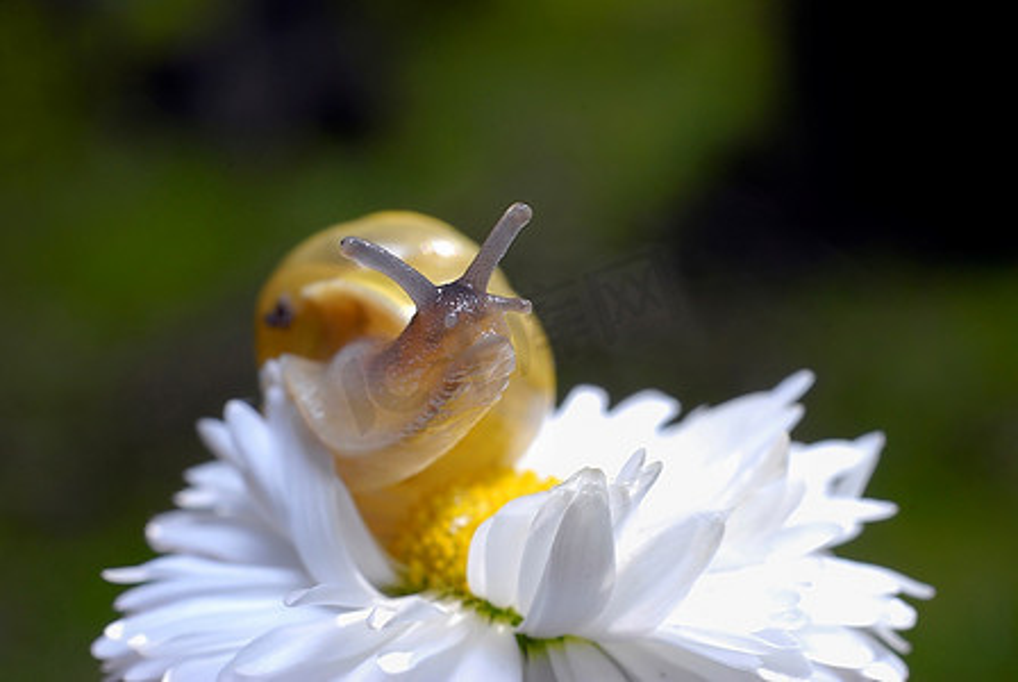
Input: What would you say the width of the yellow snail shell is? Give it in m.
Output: 0.018
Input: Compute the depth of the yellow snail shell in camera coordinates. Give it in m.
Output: 0.100
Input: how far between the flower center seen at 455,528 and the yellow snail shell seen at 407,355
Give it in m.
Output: 0.012
